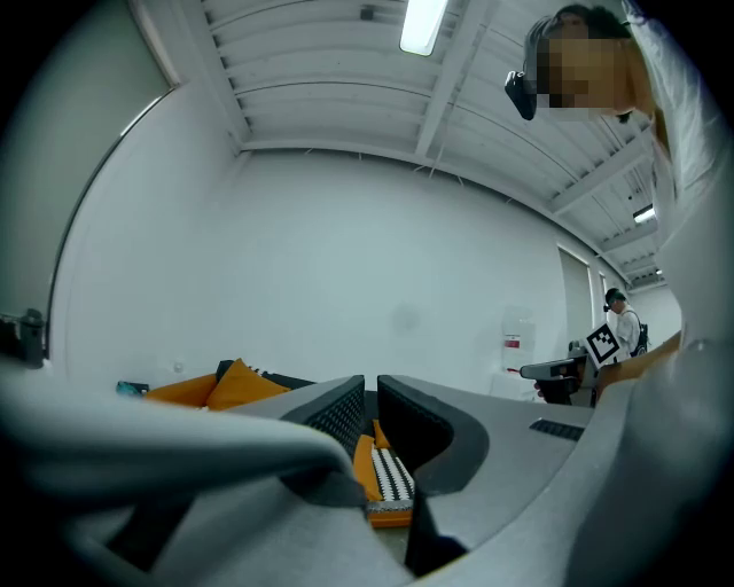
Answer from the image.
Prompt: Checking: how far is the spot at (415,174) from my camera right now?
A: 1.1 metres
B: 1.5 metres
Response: B: 1.5 metres

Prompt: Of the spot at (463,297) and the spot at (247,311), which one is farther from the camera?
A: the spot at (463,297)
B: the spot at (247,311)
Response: A: the spot at (463,297)

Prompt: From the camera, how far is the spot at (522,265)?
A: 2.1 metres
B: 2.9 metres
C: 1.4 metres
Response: C: 1.4 metres

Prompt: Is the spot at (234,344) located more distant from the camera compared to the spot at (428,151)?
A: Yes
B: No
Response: B: No

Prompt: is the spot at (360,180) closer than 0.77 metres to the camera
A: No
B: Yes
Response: A: No

